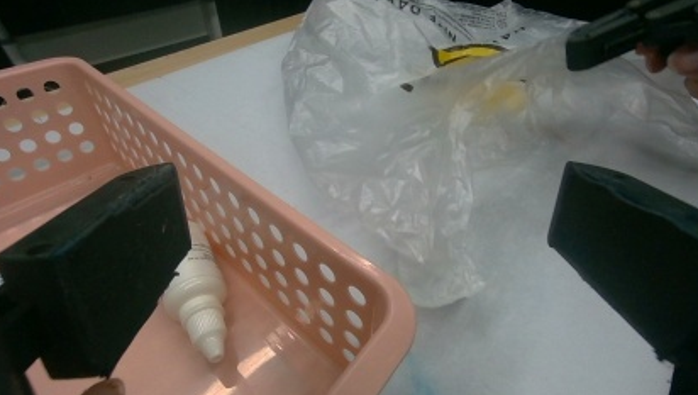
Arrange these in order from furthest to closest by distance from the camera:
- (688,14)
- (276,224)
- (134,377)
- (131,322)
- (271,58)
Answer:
(271,58) > (688,14) > (134,377) > (276,224) > (131,322)

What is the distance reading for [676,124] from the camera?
0.338 m

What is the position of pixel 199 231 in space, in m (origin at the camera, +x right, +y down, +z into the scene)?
(-0.087, 0.020, 0.213)

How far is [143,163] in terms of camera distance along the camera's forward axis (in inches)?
9.75

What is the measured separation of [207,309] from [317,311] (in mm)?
57

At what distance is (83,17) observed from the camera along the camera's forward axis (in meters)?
1.444

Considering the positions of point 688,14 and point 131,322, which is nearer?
point 131,322

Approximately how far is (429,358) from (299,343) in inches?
2.66

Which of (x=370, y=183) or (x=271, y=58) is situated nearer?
(x=370, y=183)

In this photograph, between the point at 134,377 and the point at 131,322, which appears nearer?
the point at 131,322

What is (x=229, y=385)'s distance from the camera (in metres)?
0.175

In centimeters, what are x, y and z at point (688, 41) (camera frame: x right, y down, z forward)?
(22.1, -10.1, 23.7)

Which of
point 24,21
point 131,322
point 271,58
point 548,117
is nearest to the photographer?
point 131,322

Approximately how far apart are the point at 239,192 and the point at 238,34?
1.482 feet

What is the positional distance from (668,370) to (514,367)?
78 mm

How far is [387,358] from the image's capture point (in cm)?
10.5

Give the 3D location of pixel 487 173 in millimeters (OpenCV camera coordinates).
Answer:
(112, -19, 297)

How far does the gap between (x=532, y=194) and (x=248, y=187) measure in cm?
22.0

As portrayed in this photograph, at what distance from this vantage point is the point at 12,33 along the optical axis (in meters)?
1.308

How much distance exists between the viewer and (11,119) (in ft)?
0.789

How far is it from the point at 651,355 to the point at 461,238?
0.114m

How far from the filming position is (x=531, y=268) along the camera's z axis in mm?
229

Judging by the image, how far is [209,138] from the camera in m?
0.328
